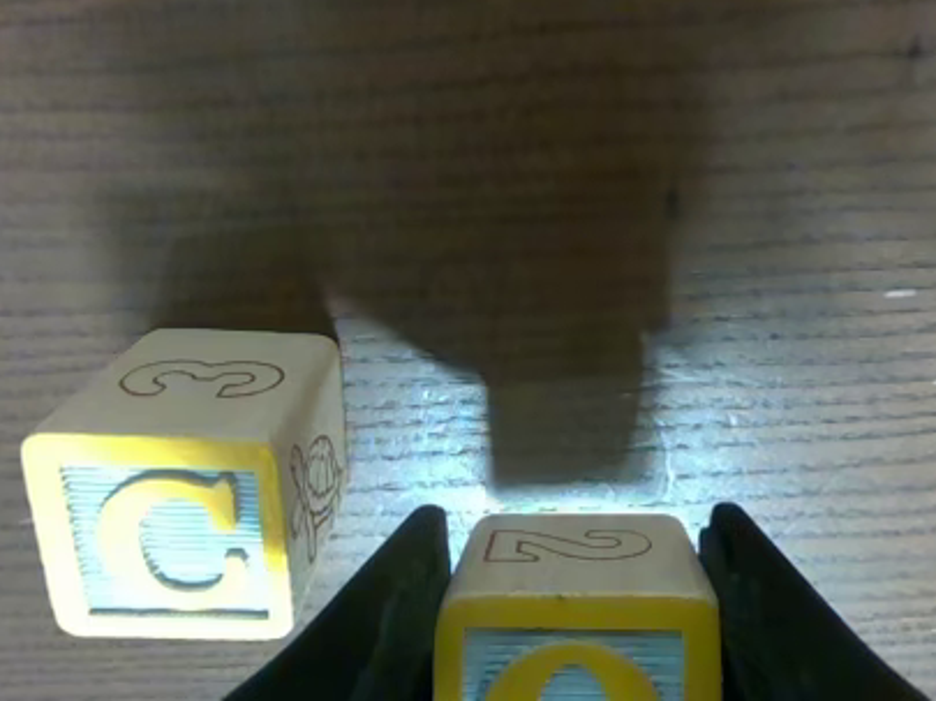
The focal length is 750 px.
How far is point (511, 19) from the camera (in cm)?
10.0
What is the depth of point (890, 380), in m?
0.12
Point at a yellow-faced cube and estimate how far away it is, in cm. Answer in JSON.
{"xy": [186, 468], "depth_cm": 8.7}
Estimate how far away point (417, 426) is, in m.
0.12
